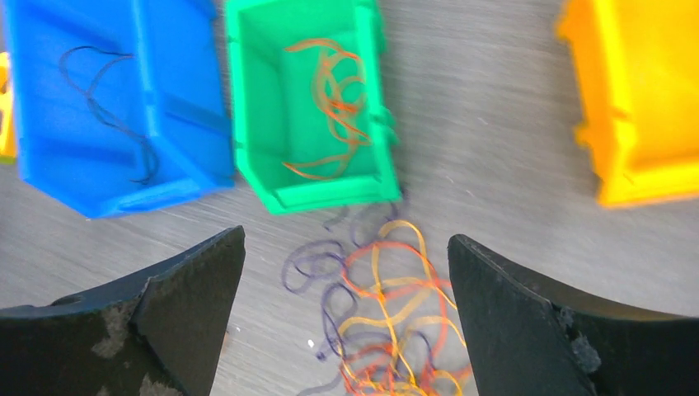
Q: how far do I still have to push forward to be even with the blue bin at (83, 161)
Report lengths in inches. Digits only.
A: 6.6
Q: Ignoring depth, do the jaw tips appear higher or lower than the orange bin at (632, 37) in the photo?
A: lower
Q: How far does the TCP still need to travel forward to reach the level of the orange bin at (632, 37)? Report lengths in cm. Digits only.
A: 19.6
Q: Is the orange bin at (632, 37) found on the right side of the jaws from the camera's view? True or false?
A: true
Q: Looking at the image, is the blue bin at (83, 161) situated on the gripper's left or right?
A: left
